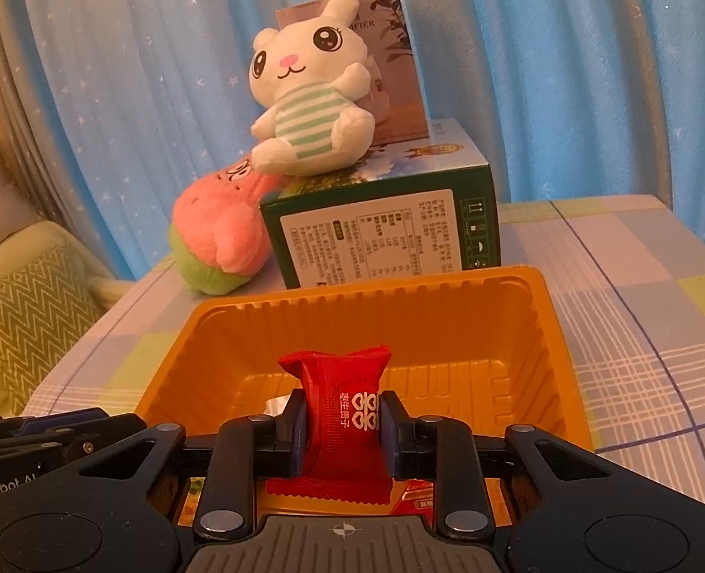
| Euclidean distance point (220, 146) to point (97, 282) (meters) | 0.709 |
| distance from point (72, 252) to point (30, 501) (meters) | 1.337 |
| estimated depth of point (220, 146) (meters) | 0.778 |
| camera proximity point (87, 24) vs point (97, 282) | point (87, 24) |
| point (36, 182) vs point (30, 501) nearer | point (30, 501) |
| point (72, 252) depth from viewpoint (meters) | 1.095 |
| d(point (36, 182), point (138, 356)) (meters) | 1.197 |
